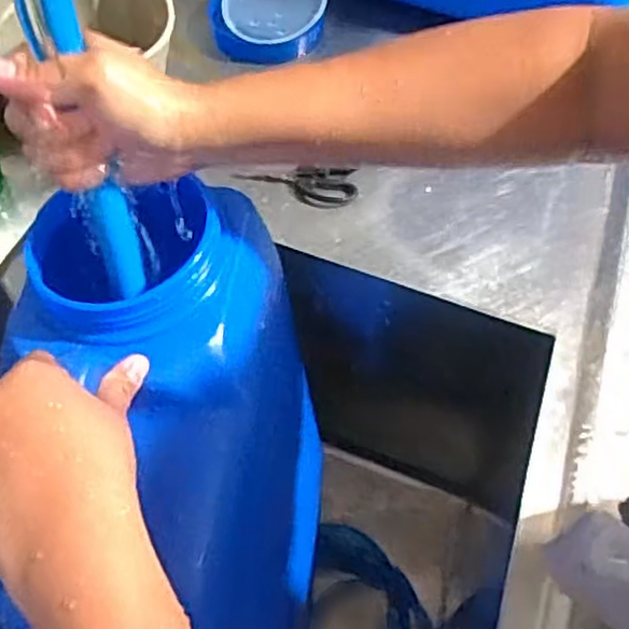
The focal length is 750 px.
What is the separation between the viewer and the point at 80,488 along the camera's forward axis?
1.013 feet

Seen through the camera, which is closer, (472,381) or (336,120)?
(336,120)

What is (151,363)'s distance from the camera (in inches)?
16.39

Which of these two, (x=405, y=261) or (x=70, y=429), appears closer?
(x=70, y=429)

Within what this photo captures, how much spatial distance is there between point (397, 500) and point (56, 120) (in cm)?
63.6

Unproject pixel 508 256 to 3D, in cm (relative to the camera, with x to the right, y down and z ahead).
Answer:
(15.5, -5.1, 61.5)

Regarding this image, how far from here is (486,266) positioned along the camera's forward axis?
0.609 meters

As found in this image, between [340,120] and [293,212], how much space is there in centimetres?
24.0

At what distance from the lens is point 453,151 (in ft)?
1.300

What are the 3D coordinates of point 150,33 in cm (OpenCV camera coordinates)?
(-15.7, -26.9, 66.8)

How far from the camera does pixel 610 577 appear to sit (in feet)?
0.937

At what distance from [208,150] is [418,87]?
11.5 centimetres

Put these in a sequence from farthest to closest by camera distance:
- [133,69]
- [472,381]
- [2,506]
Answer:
1. [472,381]
2. [133,69]
3. [2,506]

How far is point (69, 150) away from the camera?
37.0cm

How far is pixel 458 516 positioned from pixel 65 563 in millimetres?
631

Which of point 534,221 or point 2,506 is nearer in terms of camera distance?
point 2,506

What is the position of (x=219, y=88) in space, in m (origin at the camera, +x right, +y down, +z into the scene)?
(-0.051, -0.120, 0.377)

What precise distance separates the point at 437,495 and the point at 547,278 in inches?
13.74

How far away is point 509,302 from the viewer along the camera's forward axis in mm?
589

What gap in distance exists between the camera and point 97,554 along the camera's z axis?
29.0cm

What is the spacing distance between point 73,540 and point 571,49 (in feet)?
1.027

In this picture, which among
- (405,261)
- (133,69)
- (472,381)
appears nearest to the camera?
(133,69)

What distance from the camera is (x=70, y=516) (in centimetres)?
30.1
